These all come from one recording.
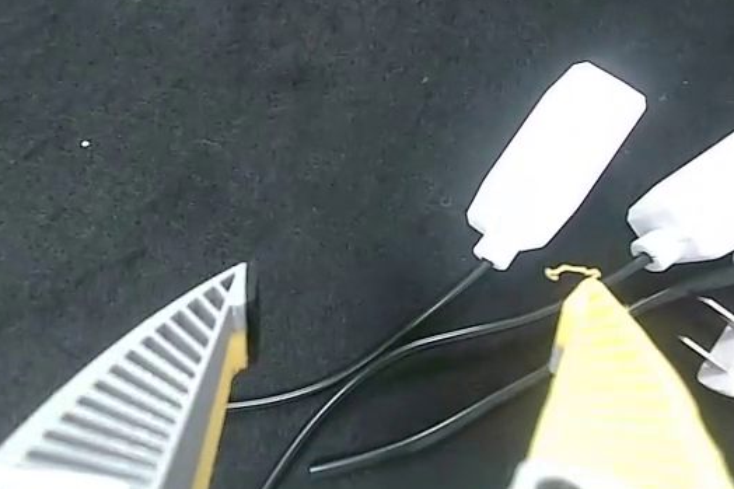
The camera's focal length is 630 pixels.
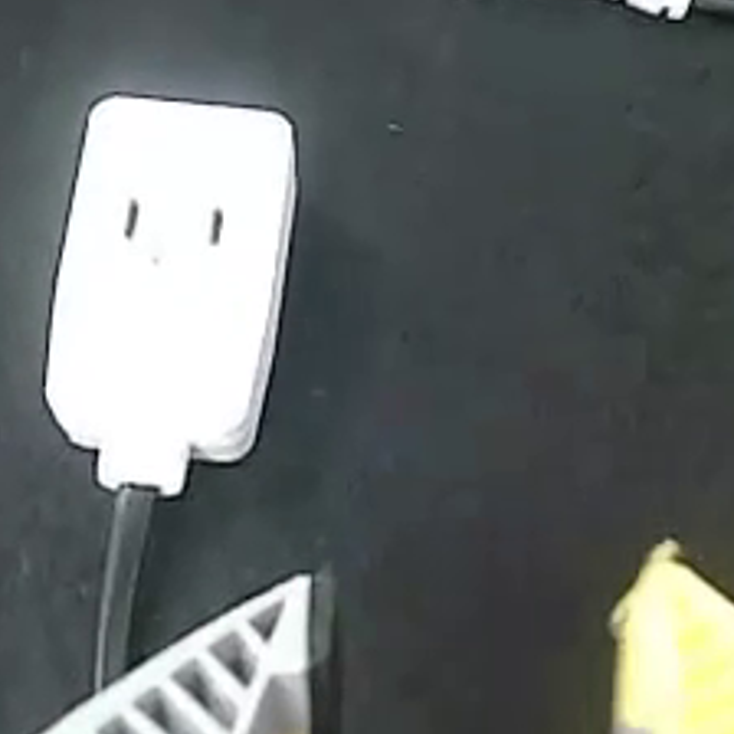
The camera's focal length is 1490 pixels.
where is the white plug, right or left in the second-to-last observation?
Right.
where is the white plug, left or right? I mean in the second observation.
Left.
